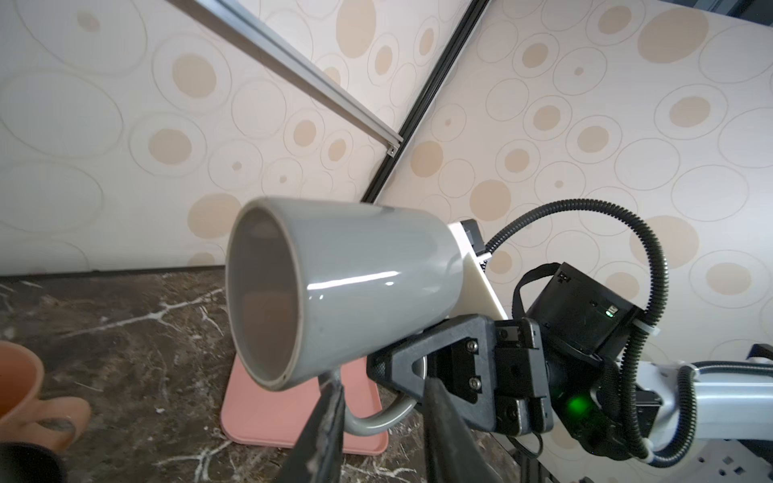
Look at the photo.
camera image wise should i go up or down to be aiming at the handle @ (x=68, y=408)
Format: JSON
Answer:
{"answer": "down"}
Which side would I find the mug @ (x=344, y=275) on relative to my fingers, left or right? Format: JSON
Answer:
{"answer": "left"}
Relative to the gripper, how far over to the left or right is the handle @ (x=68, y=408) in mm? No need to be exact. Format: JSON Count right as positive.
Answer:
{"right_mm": -261}
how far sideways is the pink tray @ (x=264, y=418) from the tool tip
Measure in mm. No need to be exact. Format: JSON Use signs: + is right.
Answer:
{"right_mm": -167}
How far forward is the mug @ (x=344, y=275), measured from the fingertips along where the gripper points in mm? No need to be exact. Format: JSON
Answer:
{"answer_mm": 28}
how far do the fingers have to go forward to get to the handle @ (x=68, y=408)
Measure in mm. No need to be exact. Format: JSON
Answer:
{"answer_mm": 85}
